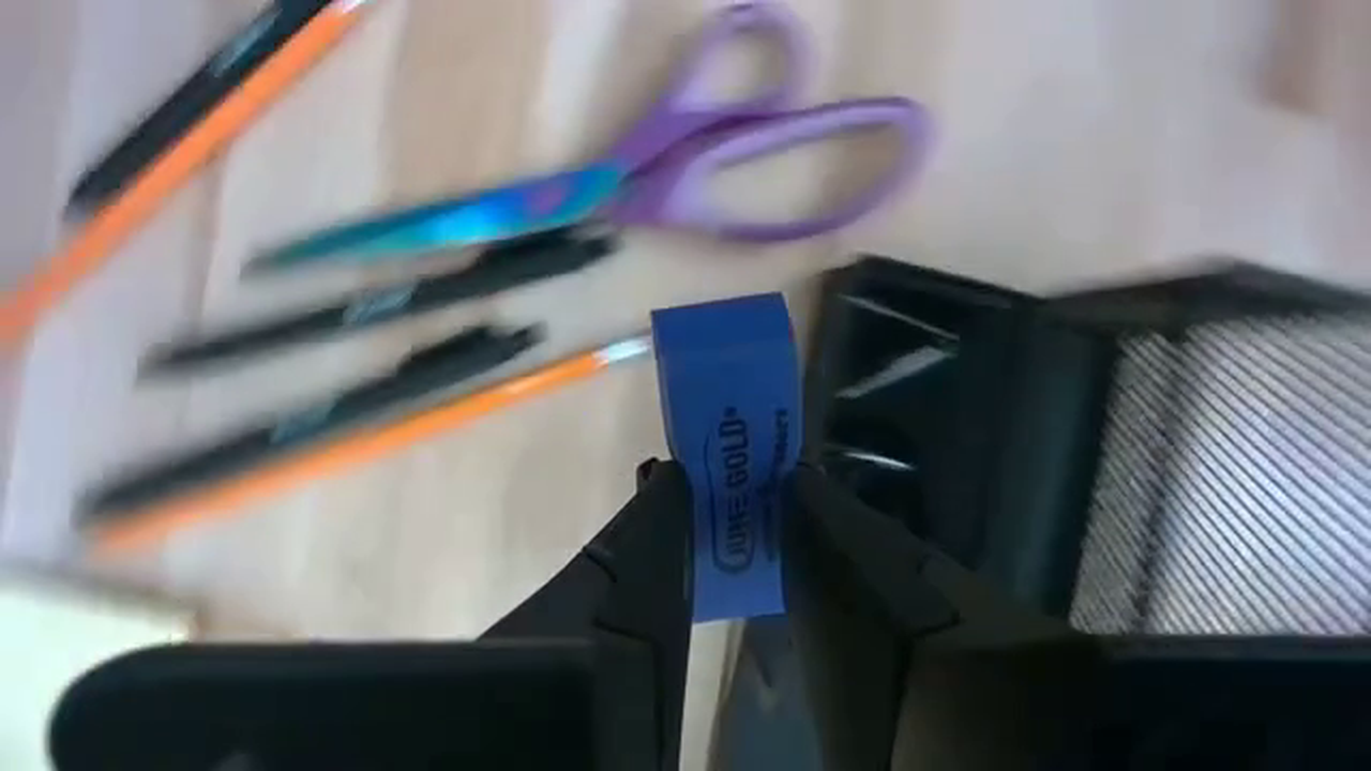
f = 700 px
Quick check: width of the small blue eraser, in mm?
17

Which sits closer to the camera, the black organizer or the small blue eraser, in this frame?
small blue eraser

In the real world, how long is the small blue eraser, in mm?
49

